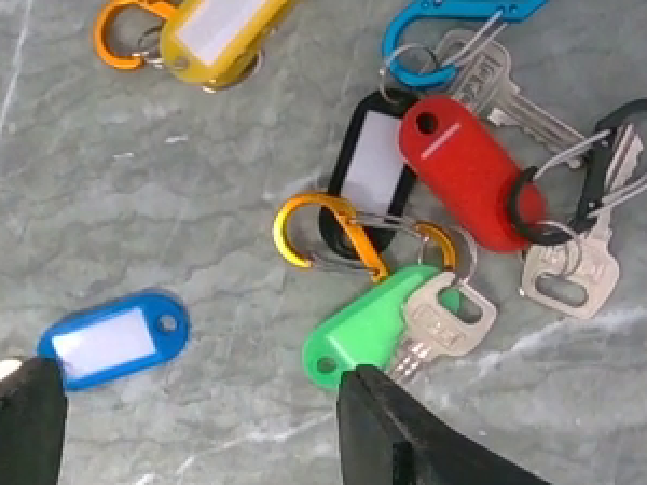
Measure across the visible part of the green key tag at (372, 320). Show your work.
True size ≈ 1.8 cm
Opposite edges: (358, 300), (394, 351)
Size in pixels = √((394 − 358)² + (351 − 300)²) = 62 px
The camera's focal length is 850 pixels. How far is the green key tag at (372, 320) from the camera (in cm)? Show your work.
Depth = focal length × true size ÷ size in pixels = 850 × 1.8 ÷ 62 = 24.7 cm
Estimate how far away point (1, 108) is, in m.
0.262
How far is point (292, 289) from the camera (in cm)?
24.9
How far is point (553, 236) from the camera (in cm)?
22.4
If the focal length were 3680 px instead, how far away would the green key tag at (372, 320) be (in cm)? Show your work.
Depth = focal length × true size ÷ size in pixels = 3680 × 1.8 ÷ 62 = 106.8 cm
